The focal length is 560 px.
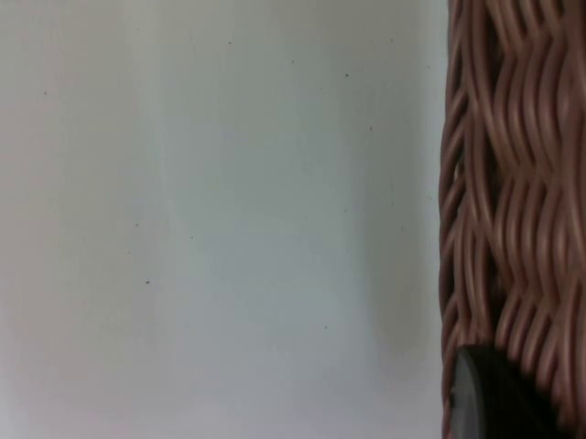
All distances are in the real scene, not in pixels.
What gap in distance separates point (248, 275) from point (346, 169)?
75mm

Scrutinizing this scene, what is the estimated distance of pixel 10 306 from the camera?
22.9cm

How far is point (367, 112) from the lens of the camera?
294mm

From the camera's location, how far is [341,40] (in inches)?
11.15

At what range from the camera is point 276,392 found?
0.286 m

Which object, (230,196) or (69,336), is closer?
(69,336)

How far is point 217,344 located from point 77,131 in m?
0.115

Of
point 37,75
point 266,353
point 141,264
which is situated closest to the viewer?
point 37,75

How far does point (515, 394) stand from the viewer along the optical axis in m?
0.117

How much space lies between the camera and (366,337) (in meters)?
0.307

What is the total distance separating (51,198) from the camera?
23.2 cm

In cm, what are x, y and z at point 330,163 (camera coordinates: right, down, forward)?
(1.7, -3.4, 28.7)

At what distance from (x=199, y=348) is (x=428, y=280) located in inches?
5.38

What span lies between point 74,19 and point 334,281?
17.0 centimetres

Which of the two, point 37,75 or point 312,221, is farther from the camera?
point 312,221

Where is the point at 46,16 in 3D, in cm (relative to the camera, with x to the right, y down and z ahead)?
(-9.9, -8.4, 22.5)

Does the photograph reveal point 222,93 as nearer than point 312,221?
Yes

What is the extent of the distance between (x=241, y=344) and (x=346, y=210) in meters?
0.087

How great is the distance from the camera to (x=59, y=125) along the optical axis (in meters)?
0.231

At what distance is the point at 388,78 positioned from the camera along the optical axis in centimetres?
29.8

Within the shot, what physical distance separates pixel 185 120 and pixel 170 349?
0.345 ft

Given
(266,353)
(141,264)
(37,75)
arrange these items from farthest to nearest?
(266,353)
(141,264)
(37,75)

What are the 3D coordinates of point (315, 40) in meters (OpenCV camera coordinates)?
(0.009, -0.093, 0.277)
